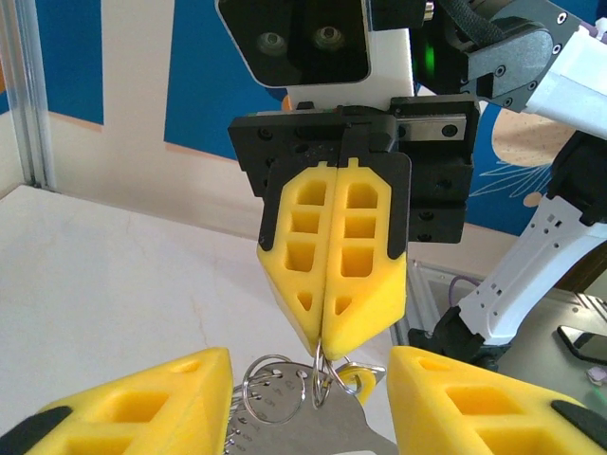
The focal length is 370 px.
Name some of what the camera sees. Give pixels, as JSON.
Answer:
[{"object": "keyring", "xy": [250, 391]}]

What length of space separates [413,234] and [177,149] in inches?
24.49

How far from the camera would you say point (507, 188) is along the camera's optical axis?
2.407 ft

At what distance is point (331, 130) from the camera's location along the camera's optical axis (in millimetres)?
147

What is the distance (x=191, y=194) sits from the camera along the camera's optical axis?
761mm

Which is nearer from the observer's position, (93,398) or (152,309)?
(93,398)

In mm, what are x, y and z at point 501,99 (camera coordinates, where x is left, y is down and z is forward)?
(-121, -79, 227)

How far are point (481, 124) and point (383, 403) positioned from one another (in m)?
0.50

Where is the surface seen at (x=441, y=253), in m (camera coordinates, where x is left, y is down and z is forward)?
(-0.305, 0.059, 0.828)

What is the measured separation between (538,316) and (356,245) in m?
0.85

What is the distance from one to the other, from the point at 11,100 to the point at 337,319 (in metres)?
0.76

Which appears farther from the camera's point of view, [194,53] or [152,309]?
[194,53]

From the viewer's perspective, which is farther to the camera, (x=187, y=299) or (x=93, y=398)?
(x=187, y=299)

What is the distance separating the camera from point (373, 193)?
128mm

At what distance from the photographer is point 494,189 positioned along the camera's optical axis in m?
0.73

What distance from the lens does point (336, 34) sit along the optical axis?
110 millimetres

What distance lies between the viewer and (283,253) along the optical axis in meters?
0.13

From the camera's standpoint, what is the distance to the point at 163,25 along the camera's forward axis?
589 mm
